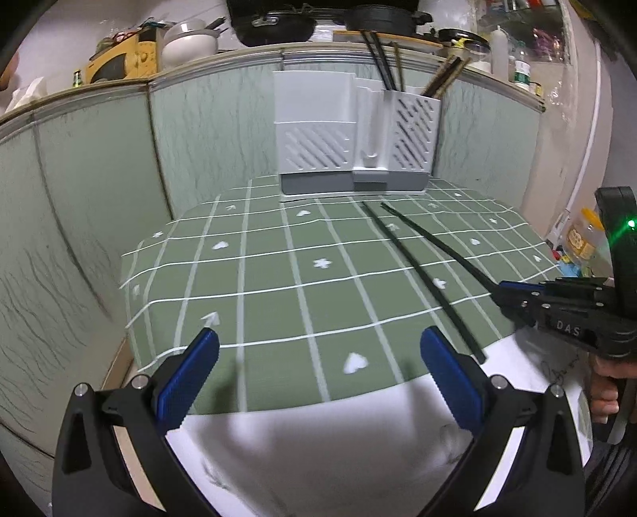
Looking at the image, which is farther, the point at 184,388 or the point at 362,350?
the point at 362,350

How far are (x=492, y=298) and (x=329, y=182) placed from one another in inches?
9.91

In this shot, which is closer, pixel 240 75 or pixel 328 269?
pixel 328 269

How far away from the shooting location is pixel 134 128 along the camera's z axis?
1.644ft

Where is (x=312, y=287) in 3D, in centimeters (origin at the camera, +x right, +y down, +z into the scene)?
(-0.4, 1.9, 20.0)

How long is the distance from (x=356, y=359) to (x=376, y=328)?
0.099 ft

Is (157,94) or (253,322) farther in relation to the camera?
(157,94)

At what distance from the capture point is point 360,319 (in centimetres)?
17.4

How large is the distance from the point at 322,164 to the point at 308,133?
1.87 inches

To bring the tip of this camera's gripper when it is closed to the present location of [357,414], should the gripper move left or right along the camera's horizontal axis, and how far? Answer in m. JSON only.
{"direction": "right", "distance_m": 0.022}

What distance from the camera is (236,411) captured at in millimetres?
117

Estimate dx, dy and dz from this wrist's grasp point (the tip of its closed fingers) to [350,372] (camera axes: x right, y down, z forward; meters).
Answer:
(0.020, 0.033, 0.011)

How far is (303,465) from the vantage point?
94 millimetres

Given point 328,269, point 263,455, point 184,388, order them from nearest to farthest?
point 184,388
point 263,455
point 328,269

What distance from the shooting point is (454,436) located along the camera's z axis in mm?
98

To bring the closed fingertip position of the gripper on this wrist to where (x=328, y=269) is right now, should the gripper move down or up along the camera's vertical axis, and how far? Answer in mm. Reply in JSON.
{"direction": "up", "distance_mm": 29}

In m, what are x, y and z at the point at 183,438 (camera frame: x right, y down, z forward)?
(-0.078, 0.101, 0.099)

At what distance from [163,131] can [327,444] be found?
876mm

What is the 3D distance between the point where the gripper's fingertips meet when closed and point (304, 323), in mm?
42

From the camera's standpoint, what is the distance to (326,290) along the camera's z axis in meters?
0.197

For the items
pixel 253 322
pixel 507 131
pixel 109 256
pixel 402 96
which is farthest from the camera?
pixel 507 131

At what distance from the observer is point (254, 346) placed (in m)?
0.154

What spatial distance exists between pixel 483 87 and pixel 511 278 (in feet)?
2.175

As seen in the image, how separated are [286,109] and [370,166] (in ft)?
0.471

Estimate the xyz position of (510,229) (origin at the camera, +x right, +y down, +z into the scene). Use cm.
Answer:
(30.2, -5.4, 29.4)

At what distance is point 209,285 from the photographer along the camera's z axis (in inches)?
7.80

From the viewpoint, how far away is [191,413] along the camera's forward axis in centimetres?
11.3
